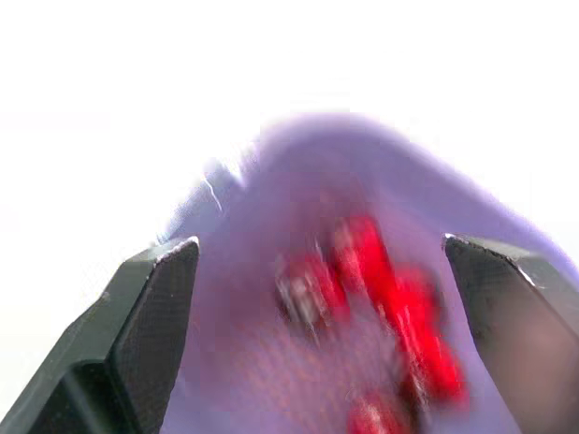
How far is pixel <142, 348> from where the picture was taken (cm)? Tell me briefly. -> Somewhere near 6.6cm.
What's the depth to pixel <379, 268> (cm)? Answer in a sentence. -> It's about 18.7cm away.
Can you tell me whether pixel <396, 423> or pixel <448, 249> is closer to the camera? Answer in a sentence. -> Pixel <448, 249> is the nearer one.
How far is pixel <396, 423> away from pixel <99, 132> (cm)? Answer in a sentence. -> I get 22.7cm.
Could you tell me how far apart pixel <379, 268> and pixel <328, 300> really are (cm)? Tell me briefly. -> Somewhere around 3.0cm.
Out of pixel <328, 300> and pixel <99, 132>, which one is the farther away? Tell me briefly. -> Pixel <99, 132>, I'd say.
depth of pixel <329, 21>
I need it in cm. Tell me briefly. -> Looks like 24.7cm.
